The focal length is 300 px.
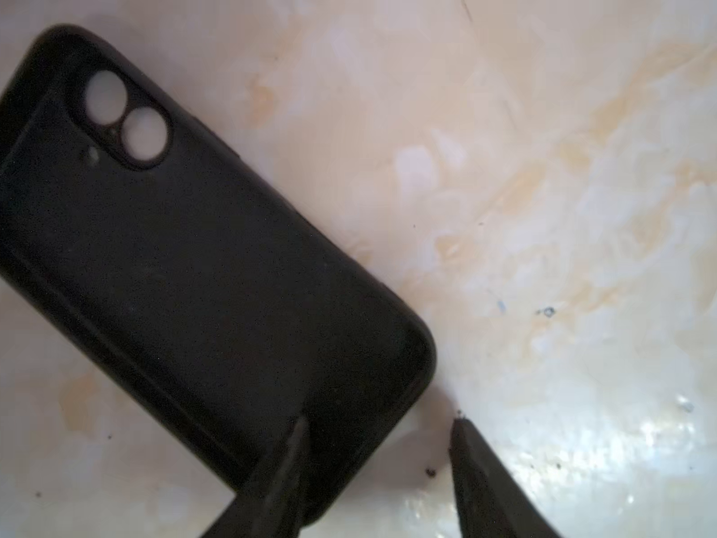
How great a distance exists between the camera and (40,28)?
4.34 inches

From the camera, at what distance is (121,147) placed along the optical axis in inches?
4.15

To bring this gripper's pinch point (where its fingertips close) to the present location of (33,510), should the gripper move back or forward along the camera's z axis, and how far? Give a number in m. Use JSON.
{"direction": "forward", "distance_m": 0.021}

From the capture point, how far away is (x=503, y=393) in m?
0.09

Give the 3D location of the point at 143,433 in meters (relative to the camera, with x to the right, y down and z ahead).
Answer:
(-0.073, 0.052, 0.110)

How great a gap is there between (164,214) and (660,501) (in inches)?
7.05

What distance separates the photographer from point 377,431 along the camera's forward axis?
0.10 meters

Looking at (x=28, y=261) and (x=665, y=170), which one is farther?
(x=28, y=261)

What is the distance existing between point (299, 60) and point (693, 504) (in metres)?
0.18

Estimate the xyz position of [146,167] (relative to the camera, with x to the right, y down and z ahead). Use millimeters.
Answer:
(-68, -31, 104)

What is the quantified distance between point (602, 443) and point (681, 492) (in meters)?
0.03

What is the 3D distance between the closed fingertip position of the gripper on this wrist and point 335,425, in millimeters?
14

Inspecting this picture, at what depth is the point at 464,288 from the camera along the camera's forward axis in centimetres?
9.4

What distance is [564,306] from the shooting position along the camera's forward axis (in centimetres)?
9.1

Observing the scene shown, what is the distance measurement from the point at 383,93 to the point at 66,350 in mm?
135

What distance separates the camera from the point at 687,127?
0.277 feet

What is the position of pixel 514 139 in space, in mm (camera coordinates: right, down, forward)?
(49, -38, 91)

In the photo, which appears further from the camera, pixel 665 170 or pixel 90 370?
pixel 90 370

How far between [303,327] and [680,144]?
0.419 feet

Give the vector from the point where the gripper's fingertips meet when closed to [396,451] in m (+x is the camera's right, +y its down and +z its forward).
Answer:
(0.006, 0.006, 0.005)

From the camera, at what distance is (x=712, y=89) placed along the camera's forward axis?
8.3 cm

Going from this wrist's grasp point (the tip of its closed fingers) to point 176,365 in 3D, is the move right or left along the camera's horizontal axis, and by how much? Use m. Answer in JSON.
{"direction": "left", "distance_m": 0.065}

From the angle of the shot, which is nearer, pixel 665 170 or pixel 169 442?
pixel 665 170

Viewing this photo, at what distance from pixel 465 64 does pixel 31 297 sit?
0.509 feet

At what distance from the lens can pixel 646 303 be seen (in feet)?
0.29
